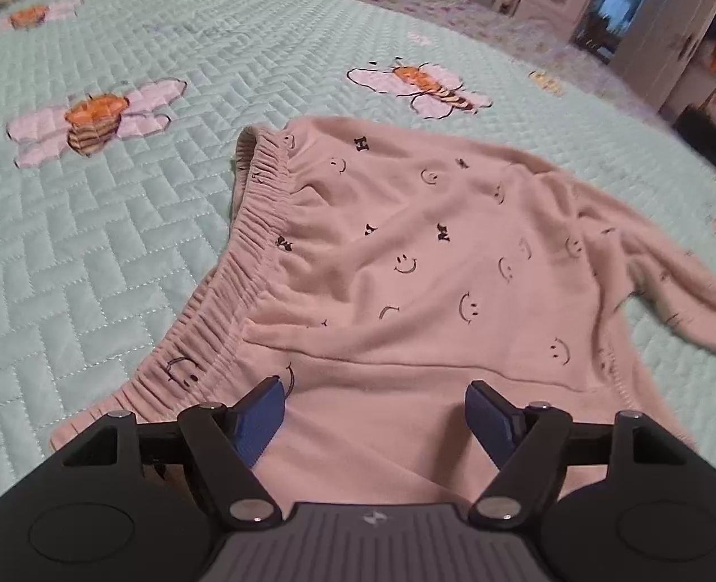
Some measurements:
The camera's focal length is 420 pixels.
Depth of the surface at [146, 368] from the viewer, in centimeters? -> 13.5 cm
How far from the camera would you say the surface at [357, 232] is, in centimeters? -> 21.0 cm
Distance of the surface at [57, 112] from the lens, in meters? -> 0.230 m
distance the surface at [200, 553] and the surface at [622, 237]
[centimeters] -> 32.0 cm
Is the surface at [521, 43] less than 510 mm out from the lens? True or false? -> false
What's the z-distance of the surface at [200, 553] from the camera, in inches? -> 1.9 in
